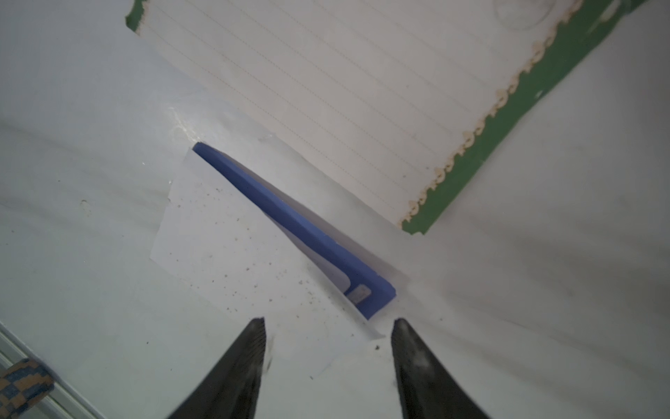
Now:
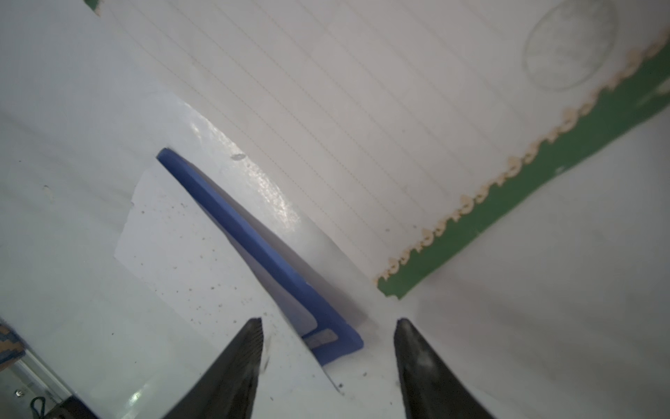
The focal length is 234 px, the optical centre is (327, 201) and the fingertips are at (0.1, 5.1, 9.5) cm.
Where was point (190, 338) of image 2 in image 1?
[226, 328]
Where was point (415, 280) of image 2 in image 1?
[435, 216]
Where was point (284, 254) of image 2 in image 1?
[313, 220]
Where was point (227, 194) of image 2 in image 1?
[257, 174]
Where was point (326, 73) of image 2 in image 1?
[337, 51]
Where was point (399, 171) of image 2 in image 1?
[407, 122]
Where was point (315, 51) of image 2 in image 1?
[326, 34]
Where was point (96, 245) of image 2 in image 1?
[131, 251]
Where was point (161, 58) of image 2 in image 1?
[194, 63]
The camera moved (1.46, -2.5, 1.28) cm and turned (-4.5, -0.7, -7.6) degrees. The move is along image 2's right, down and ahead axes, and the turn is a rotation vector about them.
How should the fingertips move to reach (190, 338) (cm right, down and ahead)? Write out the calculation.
In image 1: (226, 328)
Lens distortion: small
With the camera's turn undone = (226, 328) rotated by (4.5, 0.7, 7.6) degrees = (219, 291)
Parallax in y = 291 - 338 = -47 px
Pixels from centre = 291 - 201 = 90 px
Depth = (focal length * move down - pixels from centre * move ahead) / parallax = (234 * (-2.5) - 90 * 1.28) / (-47) = (-585 - 115.2) / (-47) = -700.2 / (-47) = 14.9 cm
Right of the camera: about -8.7 cm
Down from the camera: about 8.2 cm
Offset = (right, down, depth) - fingertips = (-8.7, 8.2, 14.9) - (0.1, 5.1, 9.5) = (-8.8, 3.1, 5.4) cm
Would the fingertips close on that exact spot? no
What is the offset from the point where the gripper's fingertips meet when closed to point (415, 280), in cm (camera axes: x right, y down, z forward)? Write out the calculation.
In image 1: (435, 216)
Lens distortion: small
With the camera's turn undone = (435, 216) rotated by (4.5, 0.7, 7.6) degrees = (436, 212)
Parallax in y = 212 - 280 = -68 px
Pixels from centre = 212 - 201 = 11 px
Depth = (focal length * move down - pixels from centre * move ahead) / parallax = (234 * (-2.5) - 11 * 1.28) / (-68) = (-585 - 14.08) / (-68) = -599.08 / (-68) = 8.8 cm
Right of the camera: about 3.3 cm
Down from the camera: about 2.8 cm
Offset = (right, down, depth) - fingertips = (3.3, 2.8, 8.8) - (0.1, 5.1, 9.5) = (3.2, -2.3, -0.7) cm
Would the fingertips close on that exact spot? no
